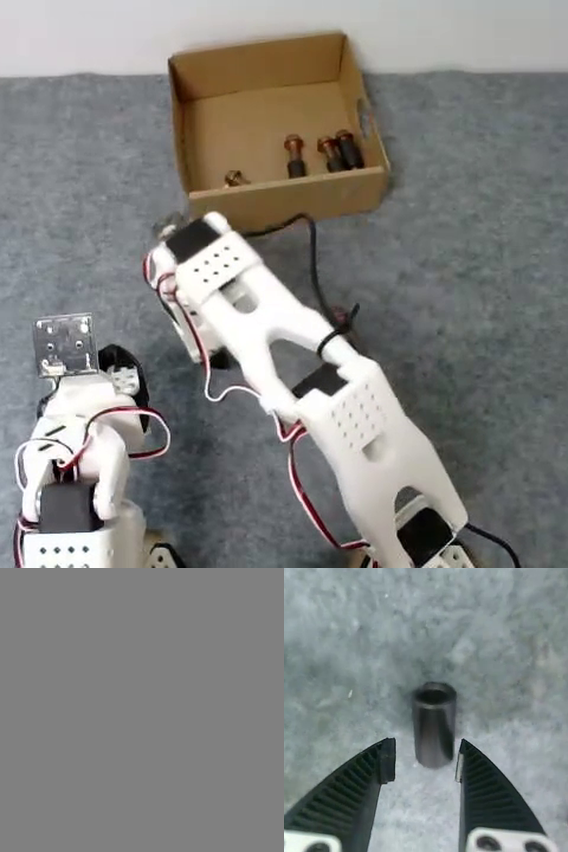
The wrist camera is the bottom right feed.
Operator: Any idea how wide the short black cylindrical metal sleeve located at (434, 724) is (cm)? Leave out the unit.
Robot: 1.7
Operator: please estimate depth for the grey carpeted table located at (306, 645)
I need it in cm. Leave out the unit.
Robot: 10.7
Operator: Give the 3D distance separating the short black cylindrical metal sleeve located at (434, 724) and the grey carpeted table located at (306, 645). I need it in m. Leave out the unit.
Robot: 0.058
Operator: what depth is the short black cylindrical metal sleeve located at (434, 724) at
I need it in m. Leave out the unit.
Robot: 0.110
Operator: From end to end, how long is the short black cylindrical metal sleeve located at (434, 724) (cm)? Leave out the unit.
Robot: 3.7
